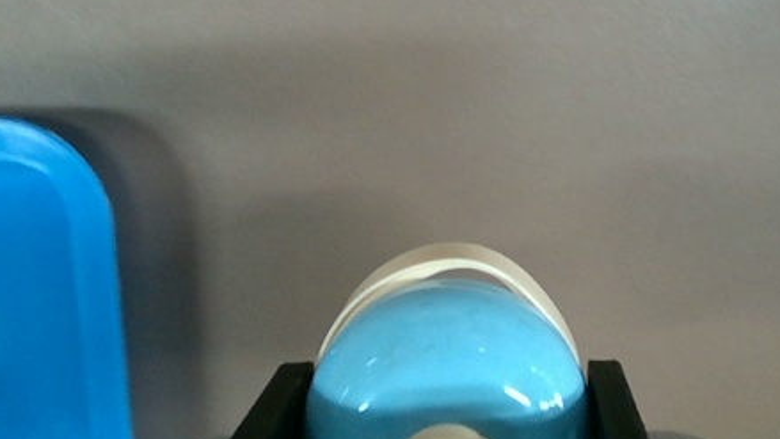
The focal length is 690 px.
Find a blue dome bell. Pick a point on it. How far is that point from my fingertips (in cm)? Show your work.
Where the fingertips would meet: at (449, 390), depth ≈ 16.4 cm
Blue dome bell: at (445, 359), depth ≈ 12.7 cm
Forward = object depth - fingertip depth = 12.7 - 16.4 = -3.7 cm
Right of the fingertips ≈ 0.2 cm
Down from the fingertips ≈ -1.9 cm
Total distance = √(forward² + right² + down²) = √((-3.7)² + 0.2² + (-1.9)²) = 4.2 cm
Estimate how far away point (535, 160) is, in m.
0.270
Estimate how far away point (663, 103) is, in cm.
26.7
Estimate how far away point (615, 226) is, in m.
0.275
